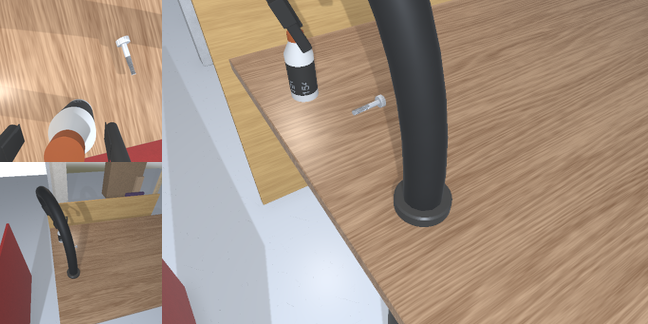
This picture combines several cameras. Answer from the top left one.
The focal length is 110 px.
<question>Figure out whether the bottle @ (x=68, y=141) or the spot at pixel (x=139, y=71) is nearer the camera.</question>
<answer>the bottle @ (x=68, y=141)</answer>
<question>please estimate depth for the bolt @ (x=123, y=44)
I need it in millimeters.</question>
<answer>approximately 197 mm</answer>
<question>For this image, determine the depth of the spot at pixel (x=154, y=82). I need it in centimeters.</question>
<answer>approximately 20.6 cm</answer>
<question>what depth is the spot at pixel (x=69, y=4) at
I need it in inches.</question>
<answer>approximately 8.8 in</answer>
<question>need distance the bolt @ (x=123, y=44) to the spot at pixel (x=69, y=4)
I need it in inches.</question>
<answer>approximately 5.1 in</answer>
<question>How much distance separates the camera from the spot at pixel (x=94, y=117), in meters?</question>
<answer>approximately 0.210 m</answer>
